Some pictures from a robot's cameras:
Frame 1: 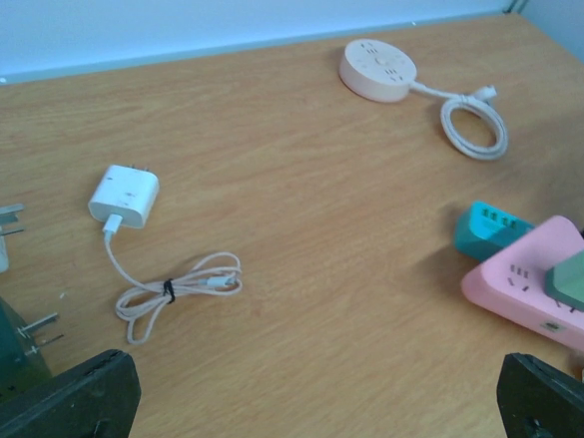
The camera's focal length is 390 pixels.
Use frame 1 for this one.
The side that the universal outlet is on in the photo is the right.
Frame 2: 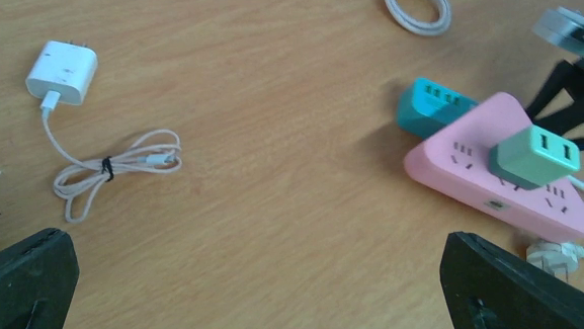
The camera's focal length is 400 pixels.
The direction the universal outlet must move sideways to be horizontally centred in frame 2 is left.
